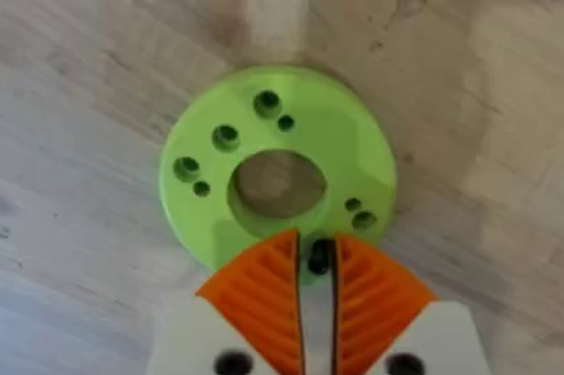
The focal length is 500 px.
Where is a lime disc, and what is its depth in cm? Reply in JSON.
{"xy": [216, 164], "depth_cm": 18.2}
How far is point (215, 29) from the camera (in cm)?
17.8
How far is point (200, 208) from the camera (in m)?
0.191
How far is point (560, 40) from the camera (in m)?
0.180
